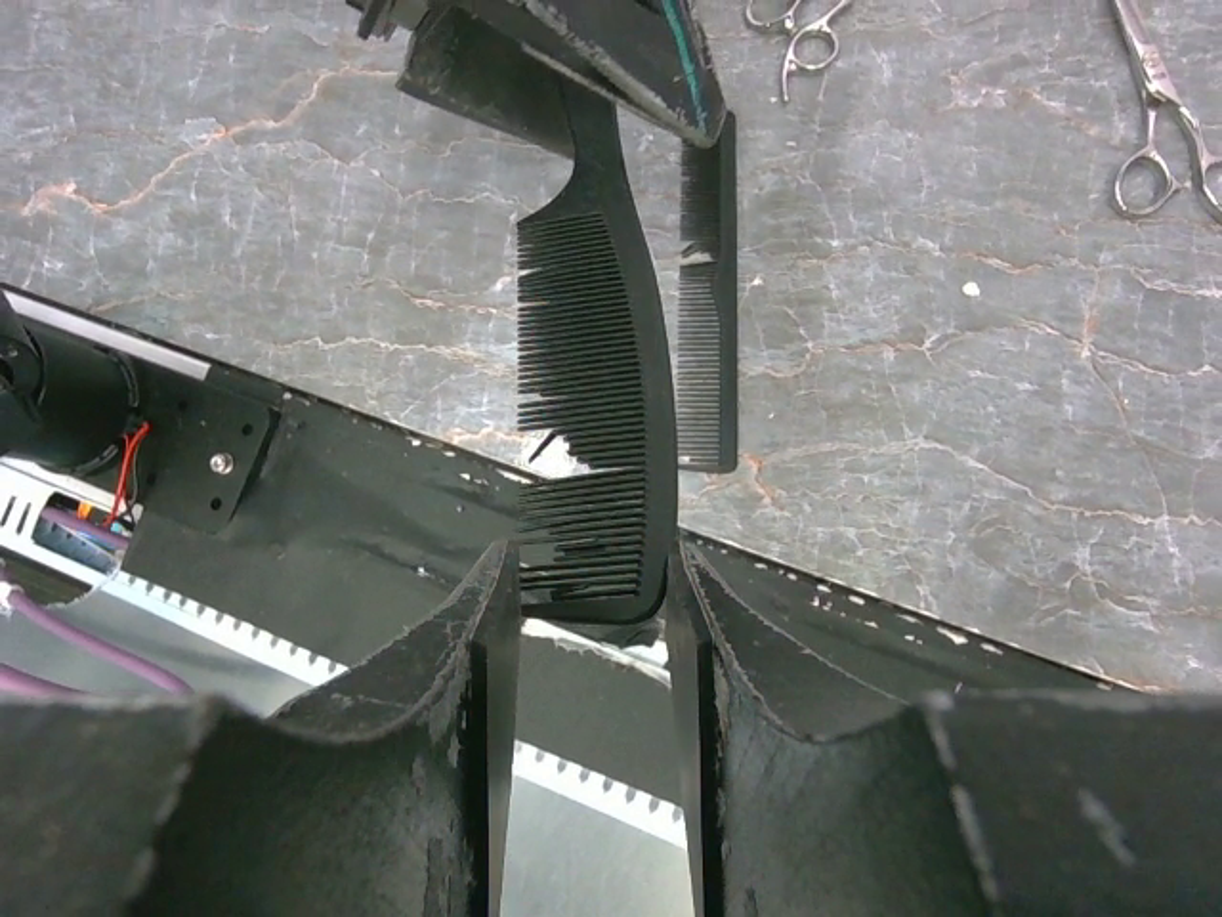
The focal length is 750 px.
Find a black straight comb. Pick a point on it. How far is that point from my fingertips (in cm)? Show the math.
Where the fingertips would meet: at (598, 564), depth ≈ 14.9 cm
Black straight comb: at (596, 390), depth ≈ 16.0 cm
Ahead = object depth - fingertip depth = 16.0 - 14.9 = 1.1 cm
Right of the fingertips ≈ 0.0 cm
Down from the fingertips ≈ -3.6 cm
Total distance = sqrt(ahead^2 + right^2 + down^2) = sqrt(1.1^2 + 0.0^2 + (-3.6)^2) = 3.8 cm
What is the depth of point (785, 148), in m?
0.369
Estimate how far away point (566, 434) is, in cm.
16.1
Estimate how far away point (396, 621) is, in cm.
35.5
